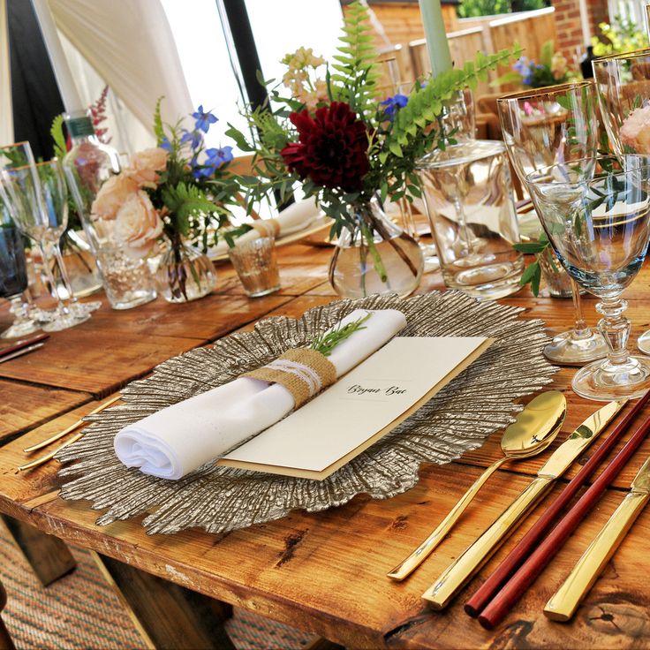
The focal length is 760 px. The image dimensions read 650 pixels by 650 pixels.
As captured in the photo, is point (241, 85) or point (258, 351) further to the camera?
point (241, 85)

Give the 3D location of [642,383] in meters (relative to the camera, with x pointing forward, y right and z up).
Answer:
(0.59, 0.25, -0.05)

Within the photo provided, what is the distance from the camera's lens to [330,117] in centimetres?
90

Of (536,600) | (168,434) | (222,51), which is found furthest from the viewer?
(222,51)

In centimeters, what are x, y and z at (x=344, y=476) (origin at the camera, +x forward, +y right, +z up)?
(56, 1, -11)

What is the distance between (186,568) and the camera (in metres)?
0.52

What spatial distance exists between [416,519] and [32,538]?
1746 mm

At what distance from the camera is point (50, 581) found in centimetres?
204

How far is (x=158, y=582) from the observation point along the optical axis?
3.59 ft

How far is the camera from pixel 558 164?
64 centimetres

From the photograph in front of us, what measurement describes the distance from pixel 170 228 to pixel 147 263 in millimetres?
247

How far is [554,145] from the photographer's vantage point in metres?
0.72

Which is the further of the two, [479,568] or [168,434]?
[168,434]

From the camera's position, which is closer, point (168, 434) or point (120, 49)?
point (168, 434)

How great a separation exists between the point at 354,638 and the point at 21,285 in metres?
1.25

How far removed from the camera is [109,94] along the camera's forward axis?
14.3ft

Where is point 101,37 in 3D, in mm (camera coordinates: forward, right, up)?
(3893, -1153, 1480)

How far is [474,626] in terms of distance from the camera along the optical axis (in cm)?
39

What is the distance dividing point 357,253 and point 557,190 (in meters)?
0.47

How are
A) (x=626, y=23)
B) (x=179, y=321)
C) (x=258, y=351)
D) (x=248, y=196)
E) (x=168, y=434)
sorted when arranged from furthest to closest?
(x=626, y=23)
(x=179, y=321)
(x=248, y=196)
(x=258, y=351)
(x=168, y=434)

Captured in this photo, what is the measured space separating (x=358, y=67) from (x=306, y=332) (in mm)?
361

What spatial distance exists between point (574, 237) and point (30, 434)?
660 millimetres

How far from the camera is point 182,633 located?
1142 millimetres
